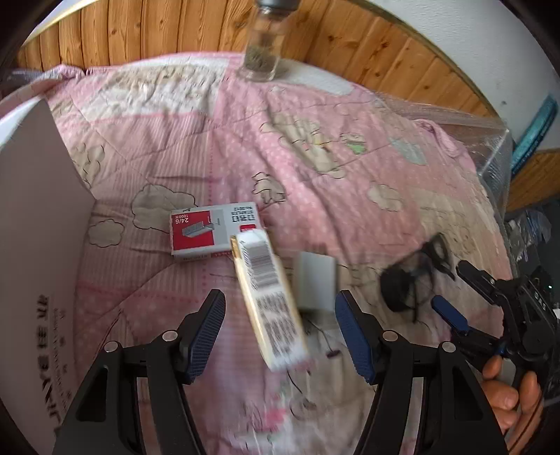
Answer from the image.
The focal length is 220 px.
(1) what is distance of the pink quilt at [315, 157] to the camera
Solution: 236 mm
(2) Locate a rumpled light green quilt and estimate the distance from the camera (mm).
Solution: The camera can't see the rumpled light green quilt from here.
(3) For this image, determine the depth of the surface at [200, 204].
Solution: 172 mm
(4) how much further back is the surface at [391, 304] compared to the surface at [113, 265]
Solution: 44 mm
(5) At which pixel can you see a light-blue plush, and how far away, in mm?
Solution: I can't tell, because I don't see any light-blue plush.
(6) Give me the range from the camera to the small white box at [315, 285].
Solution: 150 mm
